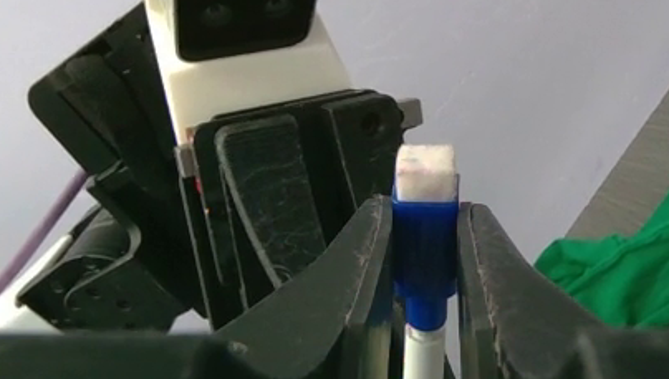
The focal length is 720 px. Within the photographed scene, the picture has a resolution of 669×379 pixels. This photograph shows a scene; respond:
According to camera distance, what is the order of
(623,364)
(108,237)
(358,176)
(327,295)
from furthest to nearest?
(108,237) > (358,176) > (327,295) > (623,364)

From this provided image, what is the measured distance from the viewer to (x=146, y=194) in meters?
0.310

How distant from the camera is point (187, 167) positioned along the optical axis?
0.703 ft

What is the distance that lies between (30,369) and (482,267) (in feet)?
0.247

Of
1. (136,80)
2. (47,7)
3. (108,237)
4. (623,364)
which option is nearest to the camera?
(623,364)

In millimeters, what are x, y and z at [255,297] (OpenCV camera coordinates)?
(-21, 29, 207)

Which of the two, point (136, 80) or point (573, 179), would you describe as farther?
point (573, 179)

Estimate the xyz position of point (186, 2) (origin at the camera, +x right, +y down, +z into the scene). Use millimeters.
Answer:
(-39, -51, 196)

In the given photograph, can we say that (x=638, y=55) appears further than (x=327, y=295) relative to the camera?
Yes

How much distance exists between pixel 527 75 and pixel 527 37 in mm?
41

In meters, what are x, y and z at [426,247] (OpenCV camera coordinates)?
(0.017, 0.010, 0.128)

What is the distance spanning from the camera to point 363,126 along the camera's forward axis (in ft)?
0.698

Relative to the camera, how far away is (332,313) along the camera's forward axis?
0.089 m

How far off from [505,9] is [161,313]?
541 mm

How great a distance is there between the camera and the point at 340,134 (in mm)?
206

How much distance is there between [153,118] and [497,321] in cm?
22.3

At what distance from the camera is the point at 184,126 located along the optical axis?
8.64 inches

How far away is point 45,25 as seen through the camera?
68.7 centimetres

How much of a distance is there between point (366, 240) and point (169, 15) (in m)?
0.117

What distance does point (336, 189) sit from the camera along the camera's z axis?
208 millimetres

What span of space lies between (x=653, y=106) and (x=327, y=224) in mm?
685

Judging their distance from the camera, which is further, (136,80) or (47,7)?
(47,7)

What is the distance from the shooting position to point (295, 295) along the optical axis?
3.79 inches
